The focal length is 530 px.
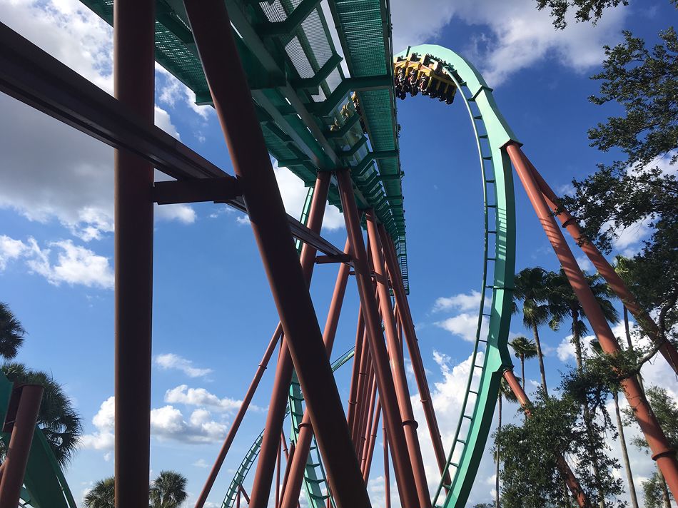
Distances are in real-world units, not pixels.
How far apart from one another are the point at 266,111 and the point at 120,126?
4.46 m

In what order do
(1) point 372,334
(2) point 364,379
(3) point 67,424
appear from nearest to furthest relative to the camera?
(1) point 372,334, (2) point 364,379, (3) point 67,424

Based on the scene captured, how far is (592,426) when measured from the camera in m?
8.70

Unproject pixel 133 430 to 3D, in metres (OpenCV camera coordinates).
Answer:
(-1.34, 1.16, 3.45)

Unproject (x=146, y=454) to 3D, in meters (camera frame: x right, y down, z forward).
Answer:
(-1.30, 1.35, 3.56)

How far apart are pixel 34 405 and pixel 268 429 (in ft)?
9.35

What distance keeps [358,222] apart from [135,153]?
6.15 metres

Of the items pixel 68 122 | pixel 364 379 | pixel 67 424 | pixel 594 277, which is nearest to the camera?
pixel 68 122

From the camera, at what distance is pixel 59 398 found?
14.9 m

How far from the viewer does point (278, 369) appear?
677cm

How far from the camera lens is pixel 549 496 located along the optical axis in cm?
889

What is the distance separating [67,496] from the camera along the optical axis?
691 centimetres

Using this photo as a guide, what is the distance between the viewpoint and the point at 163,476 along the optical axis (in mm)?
23219

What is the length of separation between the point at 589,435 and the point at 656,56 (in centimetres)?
592

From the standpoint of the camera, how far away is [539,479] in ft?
28.9

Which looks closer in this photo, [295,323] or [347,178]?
[295,323]

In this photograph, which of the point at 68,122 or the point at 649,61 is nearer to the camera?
the point at 68,122

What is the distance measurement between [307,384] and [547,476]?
7.29 meters

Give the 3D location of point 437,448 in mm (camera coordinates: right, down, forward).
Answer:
(2121, 4174, 11305)

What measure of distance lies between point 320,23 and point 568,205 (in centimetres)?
395

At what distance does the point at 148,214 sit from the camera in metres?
3.55

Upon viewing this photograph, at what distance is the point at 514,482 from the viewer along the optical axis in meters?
9.17

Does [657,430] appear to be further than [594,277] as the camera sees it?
No
